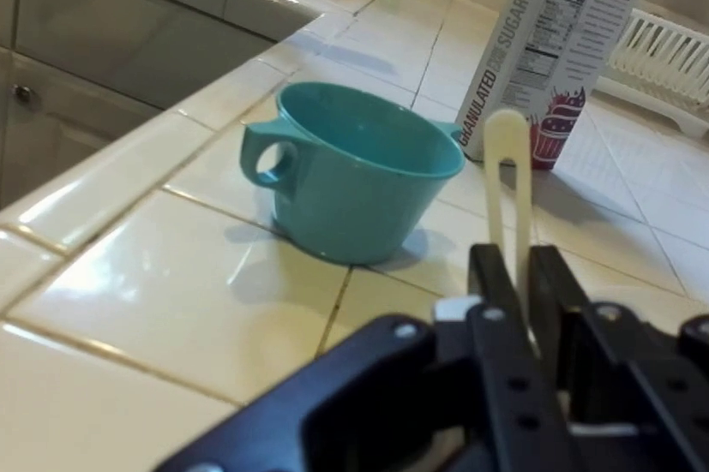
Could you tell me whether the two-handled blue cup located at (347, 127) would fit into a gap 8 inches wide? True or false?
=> True
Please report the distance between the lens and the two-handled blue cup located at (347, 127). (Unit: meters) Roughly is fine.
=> 0.35
